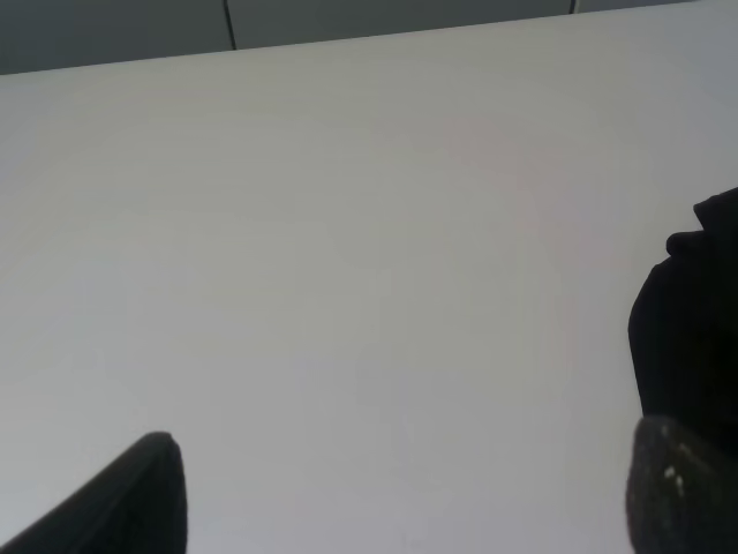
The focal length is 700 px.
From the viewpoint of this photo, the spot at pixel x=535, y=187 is 549 mm away.
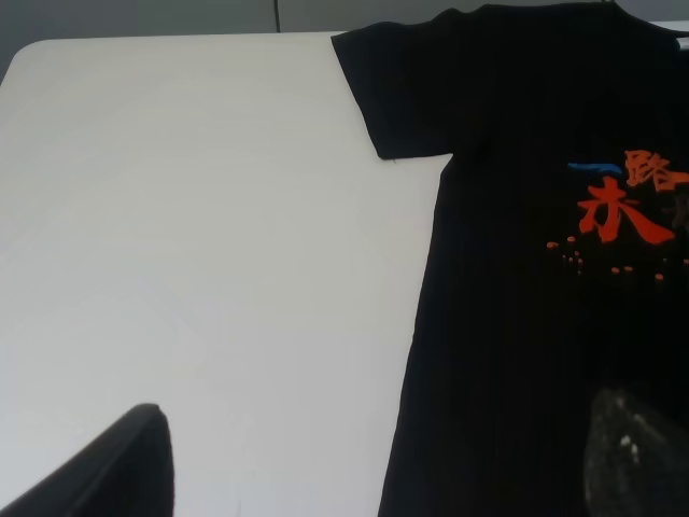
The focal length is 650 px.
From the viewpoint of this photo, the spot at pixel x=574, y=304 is 466 mm away.
